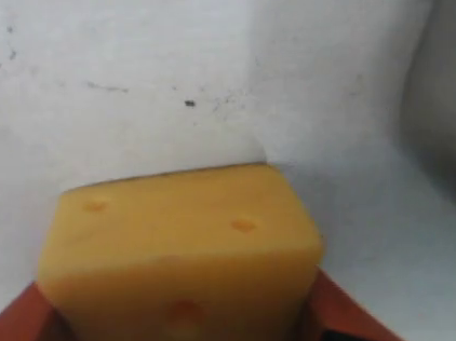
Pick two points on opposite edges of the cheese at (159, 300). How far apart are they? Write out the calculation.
Physical span ≈ 4.4 cm
Edges: (48, 300), (304, 300)
Apparent span = 304 - 48 = 256 px
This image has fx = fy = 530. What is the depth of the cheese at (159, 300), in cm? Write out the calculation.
Depth = focal length * physical span / apparent span = 530 * 4.4 / 256 = 9.1 cm
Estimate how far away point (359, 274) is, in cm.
13.9
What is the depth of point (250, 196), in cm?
10.3
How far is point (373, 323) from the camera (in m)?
0.087
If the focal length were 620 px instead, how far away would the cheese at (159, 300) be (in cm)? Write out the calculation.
Depth = focal length * physical span / apparent span = 620 * 4.4 / 256 = 10.7 cm
